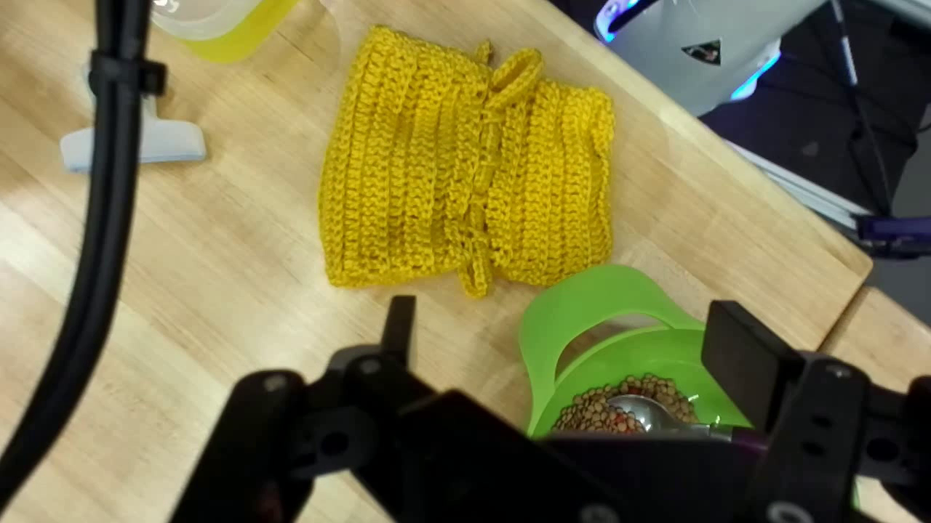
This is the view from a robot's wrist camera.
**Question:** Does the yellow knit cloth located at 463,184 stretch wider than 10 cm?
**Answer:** Yes.

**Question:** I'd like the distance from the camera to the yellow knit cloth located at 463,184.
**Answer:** Around 34.9 cm.

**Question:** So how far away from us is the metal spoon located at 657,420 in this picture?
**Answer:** Around 36.0 cm.

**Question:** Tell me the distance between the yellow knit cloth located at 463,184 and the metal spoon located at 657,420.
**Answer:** Around 20.5 cm.

